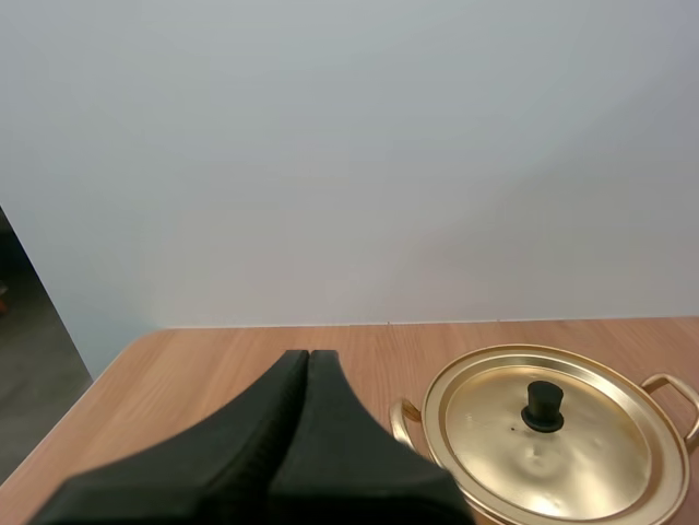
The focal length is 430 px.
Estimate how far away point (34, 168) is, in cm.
48.1
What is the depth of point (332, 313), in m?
0.551
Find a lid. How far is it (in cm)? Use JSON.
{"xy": [547, 438], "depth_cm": 28.4}
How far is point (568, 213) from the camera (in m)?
0.468
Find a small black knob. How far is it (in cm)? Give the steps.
Location: (542, 416)
Opposite edges: (542, 381), (542, 431)
Size in pixels = 431 - 381 = 50 px
Actual size ≈ 3.3 cm
Depth = focal length * actual size / size in pixels = 430 * 3.3 / 50 = 28.4 cm
